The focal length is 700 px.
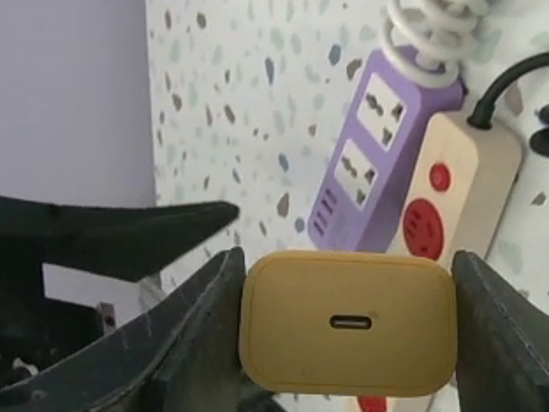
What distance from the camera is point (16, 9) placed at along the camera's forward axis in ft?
2.405

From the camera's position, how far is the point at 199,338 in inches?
3.99

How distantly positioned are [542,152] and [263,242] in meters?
0.359

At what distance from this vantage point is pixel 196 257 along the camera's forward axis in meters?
0.753

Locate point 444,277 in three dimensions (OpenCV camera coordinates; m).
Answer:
(0.033, 0.014, 0.134)

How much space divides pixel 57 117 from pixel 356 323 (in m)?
0.711

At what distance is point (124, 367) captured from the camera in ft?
0.287

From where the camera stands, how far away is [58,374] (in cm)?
8.7

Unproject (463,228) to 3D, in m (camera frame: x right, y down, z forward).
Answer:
(0.099, 0.012, 0.354)

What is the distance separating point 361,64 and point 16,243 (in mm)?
240

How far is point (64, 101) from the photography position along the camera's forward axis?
2.581 ft

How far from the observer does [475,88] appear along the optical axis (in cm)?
36.6

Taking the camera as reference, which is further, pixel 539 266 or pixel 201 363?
pixel 539 266

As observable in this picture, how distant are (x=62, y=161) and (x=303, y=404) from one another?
1.306ft

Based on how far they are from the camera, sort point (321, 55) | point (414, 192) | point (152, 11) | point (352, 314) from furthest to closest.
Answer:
point (152, 11) > point (321, 55) > point (414, 192) > point (352, 314)

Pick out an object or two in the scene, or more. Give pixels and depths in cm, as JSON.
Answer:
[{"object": "yellow charger plug", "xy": [347, 317], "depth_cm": 13.4}]

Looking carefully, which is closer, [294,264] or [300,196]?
[294,264]

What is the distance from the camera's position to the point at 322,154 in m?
0.506
